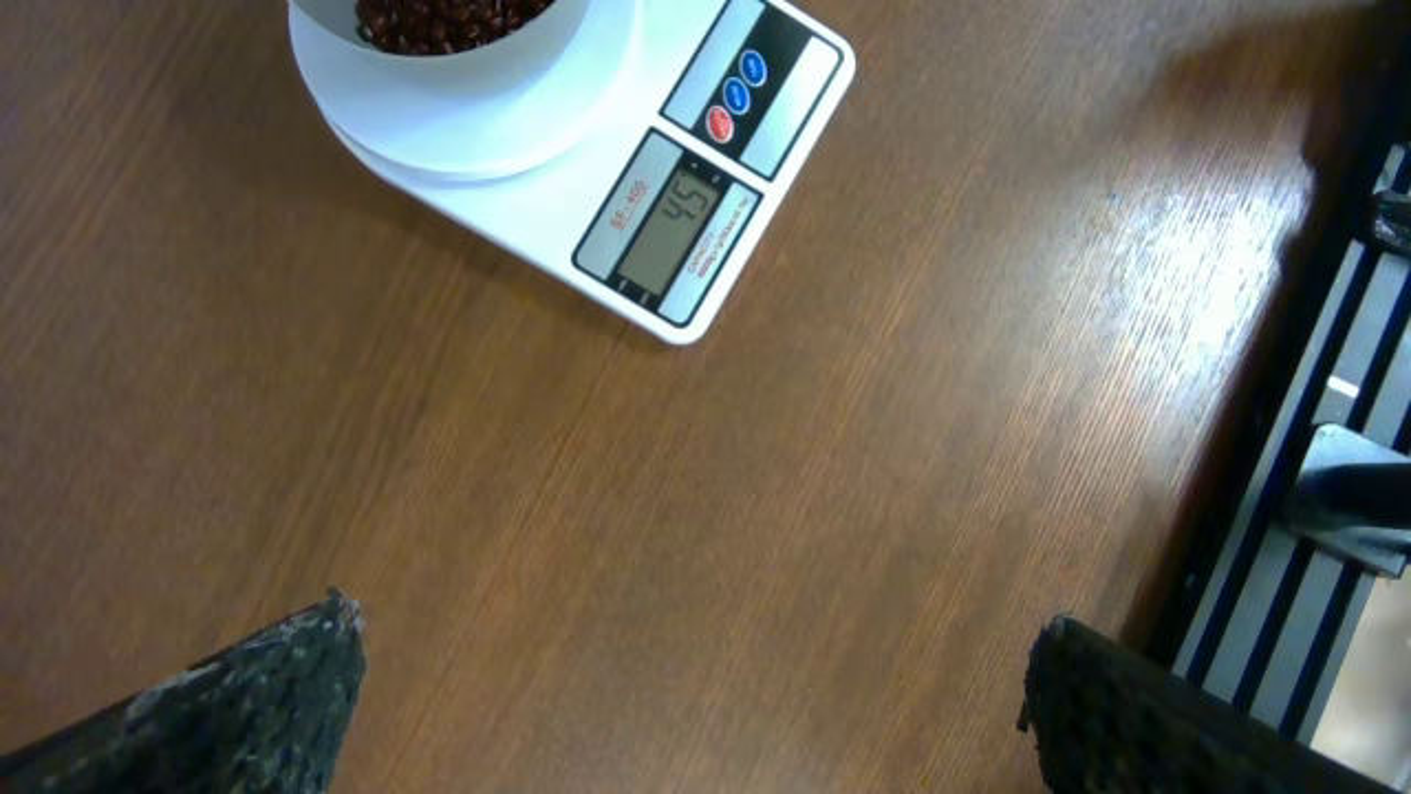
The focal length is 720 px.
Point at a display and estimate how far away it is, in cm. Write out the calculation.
Position in the image: (688, 201)
Edges: (637, 286), (700, 182)
Size in pixels = √((700 − 637)² + (286 − 182)²) = 122 px
True size ≈ 5.1 cm
Distance from the camera = focal length × true size / size in pixels = 720 × 5.1 / 122 = 30.1 cm
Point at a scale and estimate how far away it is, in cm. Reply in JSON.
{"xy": [605, 140], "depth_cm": 29.7}
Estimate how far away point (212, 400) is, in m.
0.311
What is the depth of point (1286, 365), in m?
0.300
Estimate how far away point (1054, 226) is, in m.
0.317
